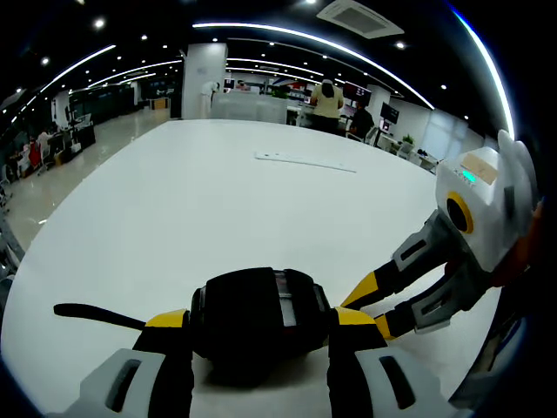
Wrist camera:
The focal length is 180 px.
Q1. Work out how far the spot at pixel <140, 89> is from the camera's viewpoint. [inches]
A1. 146.0

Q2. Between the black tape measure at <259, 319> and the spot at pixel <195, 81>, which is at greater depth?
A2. spot at pixel <195, 81>

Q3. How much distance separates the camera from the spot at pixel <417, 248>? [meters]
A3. 0.125

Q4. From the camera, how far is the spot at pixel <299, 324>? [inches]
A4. 2.9

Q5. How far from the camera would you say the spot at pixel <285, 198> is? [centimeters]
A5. 30.3

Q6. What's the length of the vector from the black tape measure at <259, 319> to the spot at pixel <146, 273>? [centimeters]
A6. 15.3

